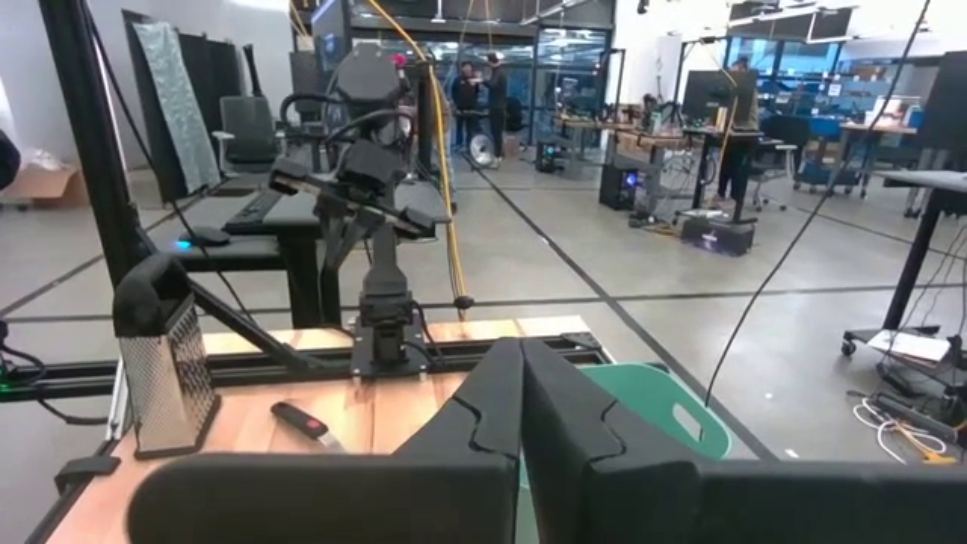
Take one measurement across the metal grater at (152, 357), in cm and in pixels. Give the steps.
True size ≈ 9.9 cm
Edge pixels: (125, 362), (202, 349)
Apparent size = √((202 − 125)² + (362 − 349)²) = 78 px
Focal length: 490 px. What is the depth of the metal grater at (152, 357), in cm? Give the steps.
Depth = focal length × true size / apparent size = 490 × 9.9 / 78 = 62.2 cm
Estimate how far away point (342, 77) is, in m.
0.508
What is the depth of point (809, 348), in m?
2.683
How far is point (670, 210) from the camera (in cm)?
500.7
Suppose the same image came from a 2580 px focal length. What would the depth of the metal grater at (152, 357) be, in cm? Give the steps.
Depth = focal length × true size / apparent size = 2580 × 9.9 / 78 = 327.5 cm
